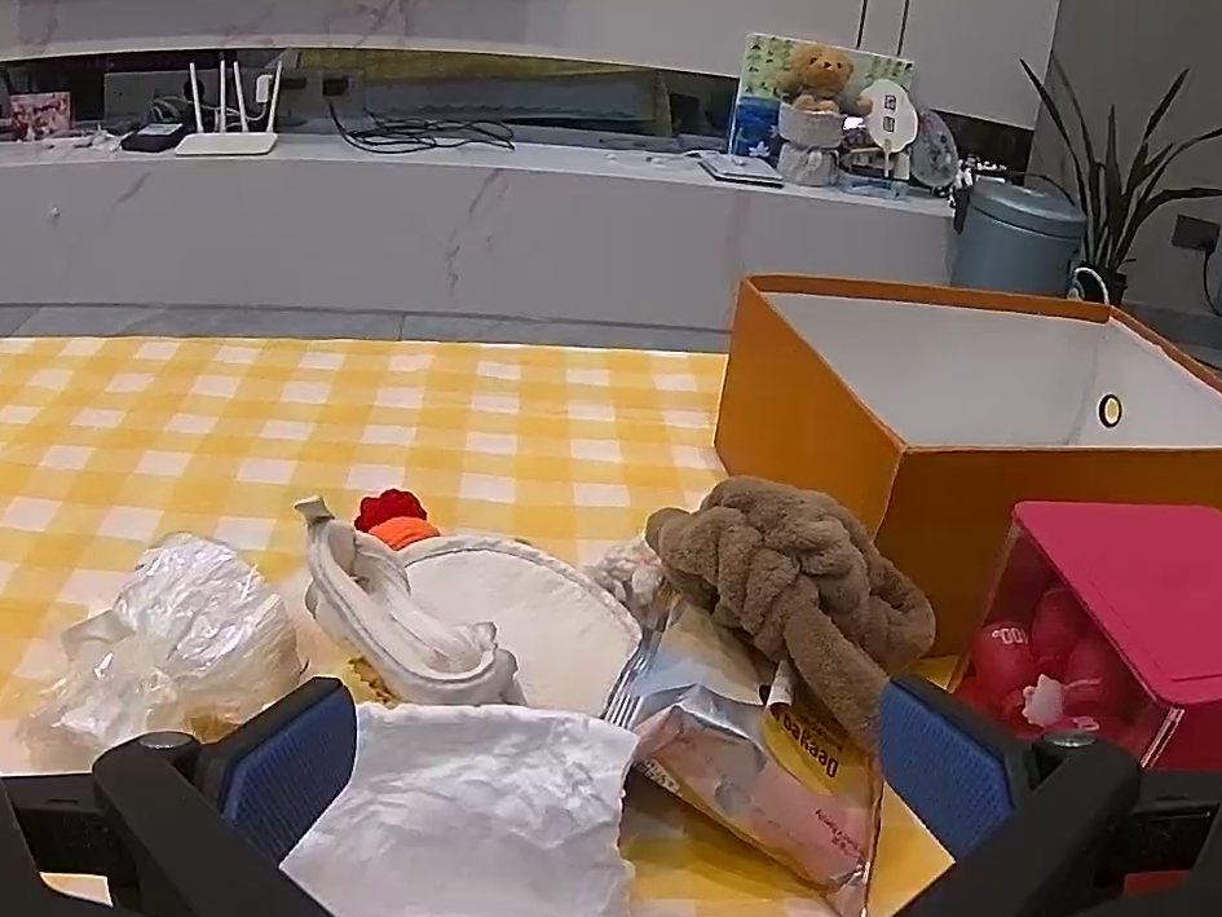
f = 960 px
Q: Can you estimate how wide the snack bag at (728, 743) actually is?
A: 4.9 centimetres.
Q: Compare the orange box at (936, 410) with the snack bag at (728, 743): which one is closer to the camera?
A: The snack bag.
